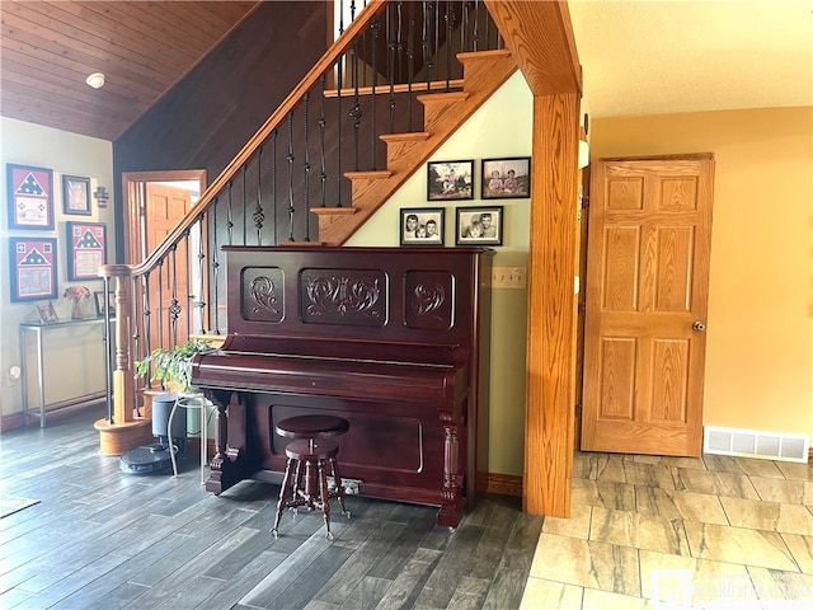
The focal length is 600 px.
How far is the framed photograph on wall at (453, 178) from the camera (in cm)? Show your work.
Opposite edges: (426, 180), (473, 180)
Actual size ≈ 26.5 cm
Apparent size = 473 − 426 = 47 px
Distance = focal length × actual size ÷ apparent size = 600 × 26.5 ÷ 47 = 338.3 cm
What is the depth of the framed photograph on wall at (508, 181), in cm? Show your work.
Opposite edges: (481, 178), (530, 178)
Actual size ≈ 26.9 cm
Apparent size = 530 − 481 = 49 px
Distance = focal length × actual size ÷ apparent size = 600 × 26.9 ÷ 49 = 329.4 cm
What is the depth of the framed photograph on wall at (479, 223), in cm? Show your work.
Opposite edges: (455, 225), (503, 225)
Actual size ≈ 26.6 cm
Apparent size = 503 − 455 = 48 px
Distance = focal length × actual size ÷ apparent size = 600 × 26.6 ÷ 48 = 332.5 cm
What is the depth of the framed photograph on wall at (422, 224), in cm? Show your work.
Opposite edges: (399, 226), (444, 226)
Actual size ≈ 25.8 cm
Apparent size = 444 − 399 = 45 px
Distance = focal length × actual size ÷ apparent size = 600 × 25.8 ÷ 45 = 344.0 cm
